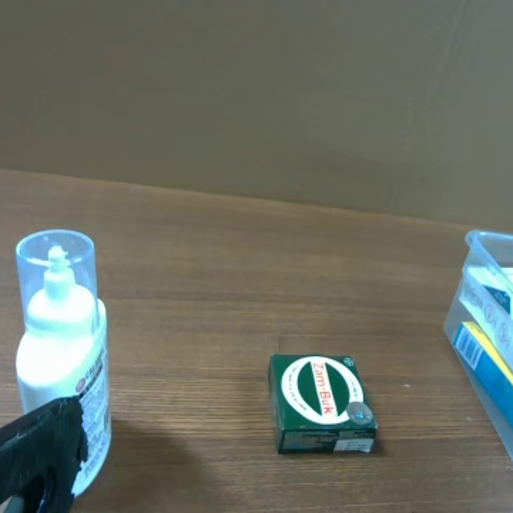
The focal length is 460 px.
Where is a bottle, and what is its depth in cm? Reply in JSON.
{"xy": [63, 356], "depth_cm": 19.5}
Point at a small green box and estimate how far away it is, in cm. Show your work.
Location: (319, 406)
Opposite edges: (271, 404), (367, 402)
Apparent size = √((367 − 271)² + (404 − 402)²) = 96 px
True size ≈ 6.3 cm
Depth = focal length × true size ÷ apparent size = 460 × 6.3 ÷ 96 = 30.2 cm
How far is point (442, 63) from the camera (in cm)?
56.7
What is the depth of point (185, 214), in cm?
54.3
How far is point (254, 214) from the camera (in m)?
0.580
